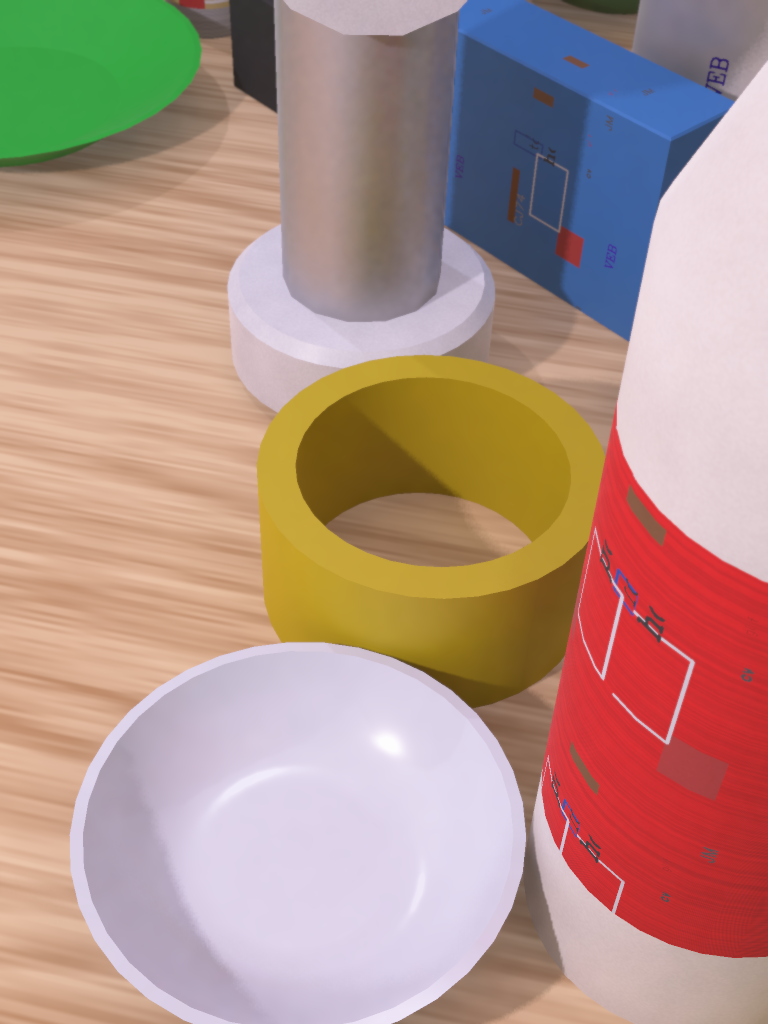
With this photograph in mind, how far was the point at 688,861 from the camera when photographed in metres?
0.250

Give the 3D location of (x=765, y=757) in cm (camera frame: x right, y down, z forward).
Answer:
(6.5, 4.2, 22.2)

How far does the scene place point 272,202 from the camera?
1.771 feet

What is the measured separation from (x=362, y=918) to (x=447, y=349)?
0.188m

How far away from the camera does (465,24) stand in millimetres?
475

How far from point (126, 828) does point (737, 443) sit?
19.4 centimetres

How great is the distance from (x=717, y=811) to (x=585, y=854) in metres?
0.046

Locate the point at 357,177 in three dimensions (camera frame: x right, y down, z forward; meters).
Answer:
(-0.008, -0.099, 0.389)

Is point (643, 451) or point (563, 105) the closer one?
point (643, 451)

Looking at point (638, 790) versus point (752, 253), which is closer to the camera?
point (752, 253)

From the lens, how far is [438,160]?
0.400 metres

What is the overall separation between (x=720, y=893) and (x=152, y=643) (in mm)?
183

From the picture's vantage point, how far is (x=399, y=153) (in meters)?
0.386

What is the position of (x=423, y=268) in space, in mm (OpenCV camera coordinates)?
(13, -79, 423)

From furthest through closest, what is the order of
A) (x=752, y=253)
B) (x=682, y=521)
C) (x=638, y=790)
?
(x=638, y=790) → (x=682, y=521) → (x=752, y=253)

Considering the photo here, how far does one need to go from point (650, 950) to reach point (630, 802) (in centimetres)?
4.7

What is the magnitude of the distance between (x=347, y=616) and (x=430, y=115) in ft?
0.497

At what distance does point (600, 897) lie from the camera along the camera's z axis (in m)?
0.278

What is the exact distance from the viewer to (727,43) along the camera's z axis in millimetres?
452

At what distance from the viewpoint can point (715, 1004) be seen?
287mm

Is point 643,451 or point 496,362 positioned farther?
point 496,362

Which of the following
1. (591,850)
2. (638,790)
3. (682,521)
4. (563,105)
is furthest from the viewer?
(563,105)

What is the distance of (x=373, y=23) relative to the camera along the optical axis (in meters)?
0.344
